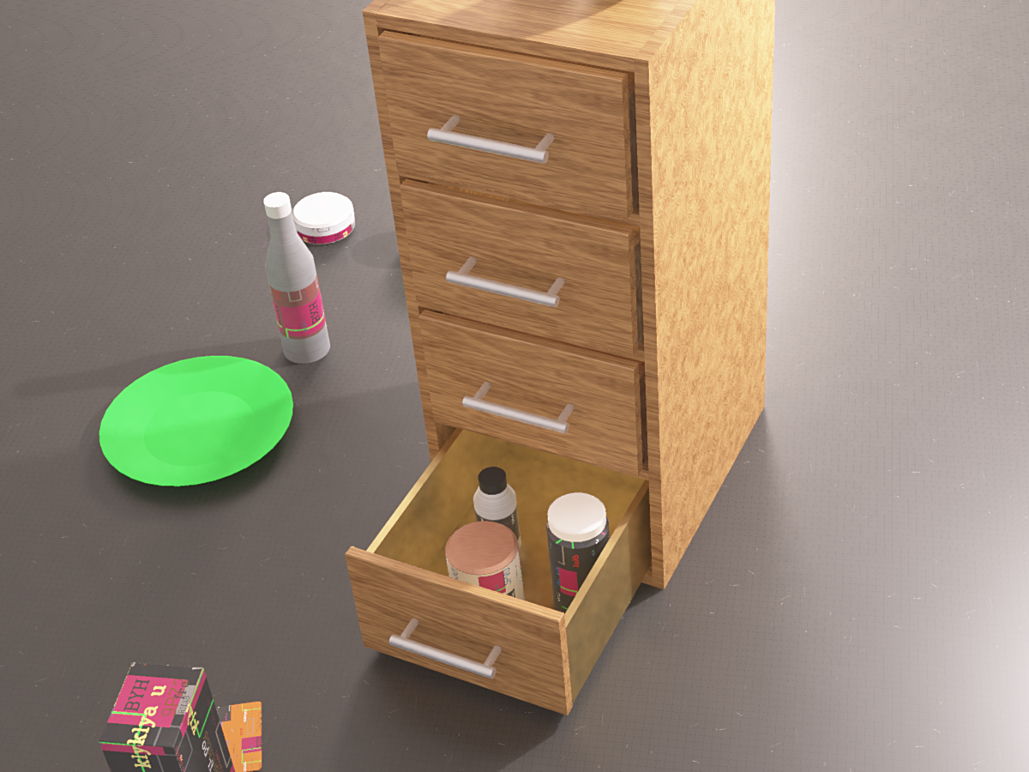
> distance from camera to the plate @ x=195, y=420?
roughly 2.06m
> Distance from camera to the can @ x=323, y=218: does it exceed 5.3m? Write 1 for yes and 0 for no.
0
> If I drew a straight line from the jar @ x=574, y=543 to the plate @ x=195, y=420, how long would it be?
roughly 0.60m
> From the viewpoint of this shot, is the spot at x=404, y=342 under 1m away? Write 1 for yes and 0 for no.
0
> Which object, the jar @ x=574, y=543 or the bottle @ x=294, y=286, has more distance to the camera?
the bottle
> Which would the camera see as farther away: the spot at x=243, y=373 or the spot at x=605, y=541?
the spot at x=243, y=373
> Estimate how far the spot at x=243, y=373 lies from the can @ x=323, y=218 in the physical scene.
roughly 0.31m
